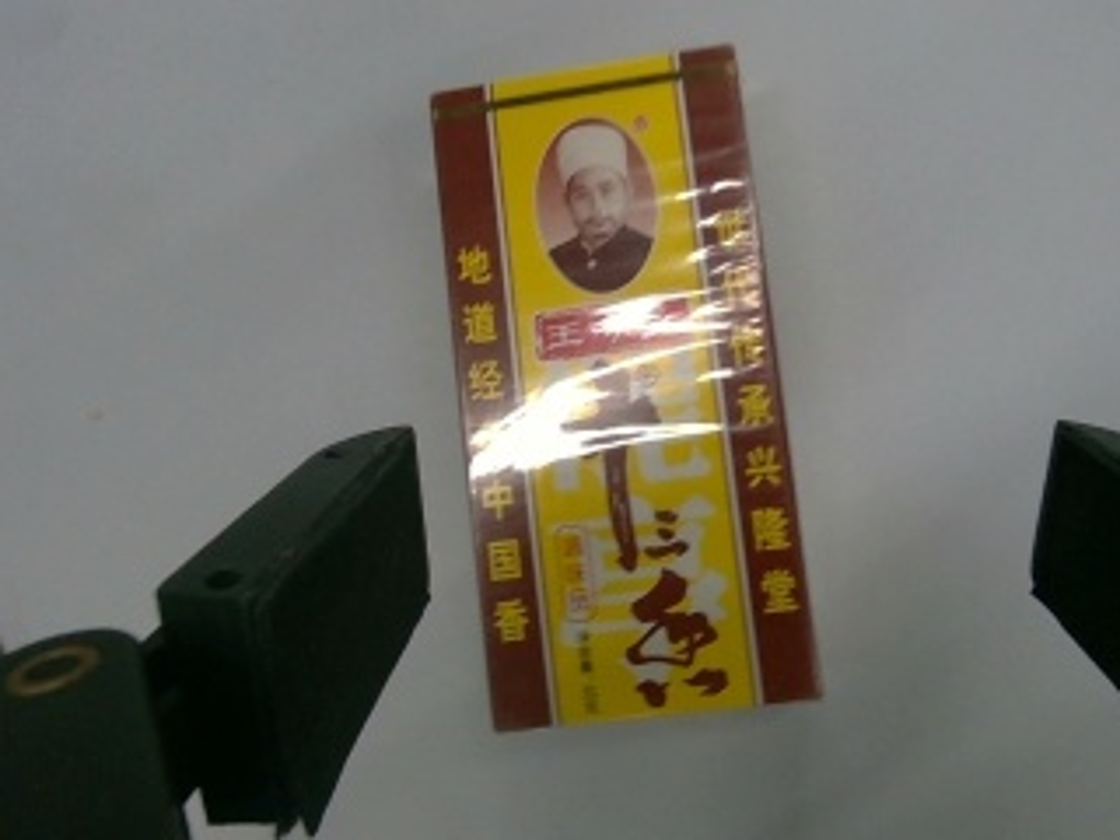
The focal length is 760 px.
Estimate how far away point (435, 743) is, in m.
0.160
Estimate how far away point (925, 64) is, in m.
0.159
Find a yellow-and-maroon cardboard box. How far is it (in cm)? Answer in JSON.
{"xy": [628, 446], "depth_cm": 13.6}
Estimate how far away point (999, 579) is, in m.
0.152
